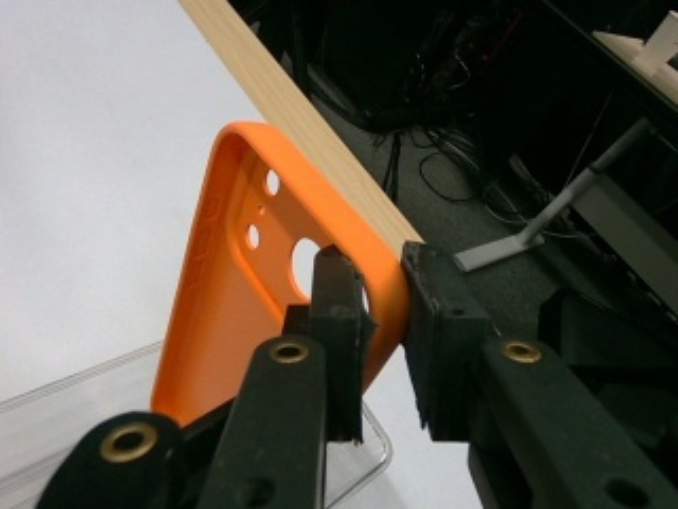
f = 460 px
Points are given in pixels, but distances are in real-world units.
Calculate the distance from the spot at pixel column 289, row 24 to the spot at pixel column 365, row 107.
Roughly 0.39 m in a straight line.
Tell me the distance between the camera and the spot at pixel column 289, row 24.
The camera is 1.55 m from the spot at pixel column 289, row 24.
How far does the spot at pixel column 674, row 24 lie from the point of view of this shot?
I'd estimate 0.94 m.
Which object has the greater depth, the spot at pixel column 554, row 22 or the spot at pixel column 365, row 107?
I think the spot at pixel column 365, row 107.
